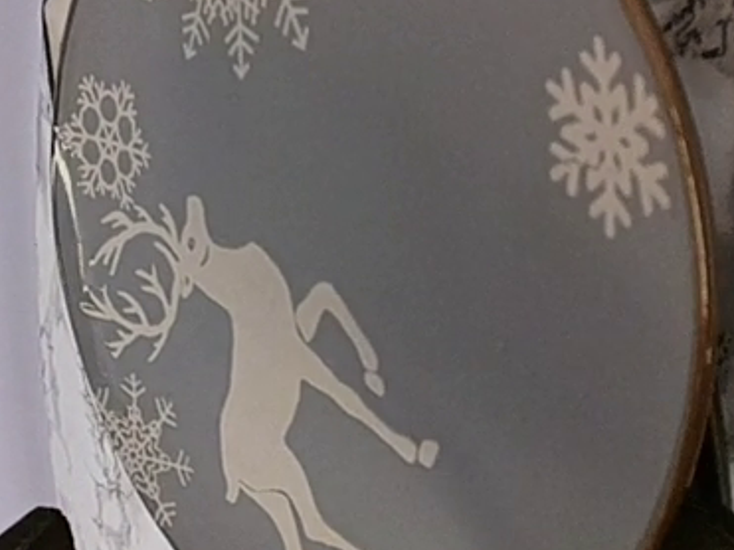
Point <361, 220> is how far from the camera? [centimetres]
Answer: Its depth is about 13.1 cm.
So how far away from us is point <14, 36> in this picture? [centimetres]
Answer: Estimated at 31.1 cm.
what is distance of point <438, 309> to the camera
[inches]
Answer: About 4.8 in.
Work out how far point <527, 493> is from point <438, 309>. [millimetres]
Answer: I get 36 mm.
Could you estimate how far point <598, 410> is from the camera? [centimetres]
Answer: The camera is 9.6 cm from point <598, 410>.
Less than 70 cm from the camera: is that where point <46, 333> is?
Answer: yes
